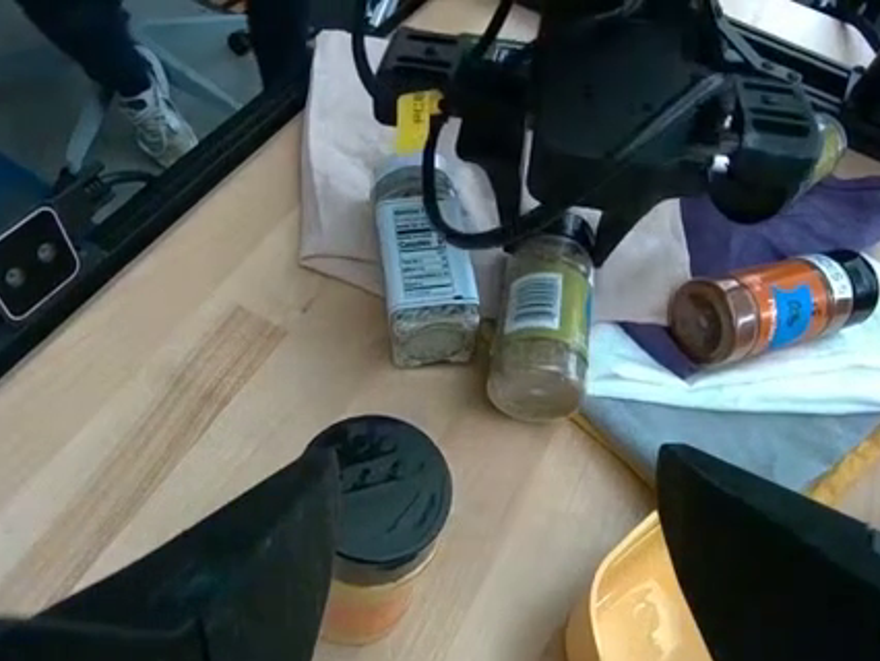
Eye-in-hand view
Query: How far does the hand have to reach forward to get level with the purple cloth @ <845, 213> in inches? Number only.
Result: 13.1
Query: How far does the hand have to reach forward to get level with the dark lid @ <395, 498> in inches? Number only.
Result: 2.5
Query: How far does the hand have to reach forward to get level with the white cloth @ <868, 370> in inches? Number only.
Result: 9.2
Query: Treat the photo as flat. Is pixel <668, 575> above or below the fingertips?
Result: below
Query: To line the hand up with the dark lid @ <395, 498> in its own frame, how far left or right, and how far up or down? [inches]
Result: 0.8 to the left, then 1.6 down
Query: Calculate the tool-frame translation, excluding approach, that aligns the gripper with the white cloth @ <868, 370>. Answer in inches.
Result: 8.6 to the right, then 2.6 down
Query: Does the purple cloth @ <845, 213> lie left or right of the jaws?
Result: right
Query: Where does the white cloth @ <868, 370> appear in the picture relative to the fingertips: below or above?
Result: above
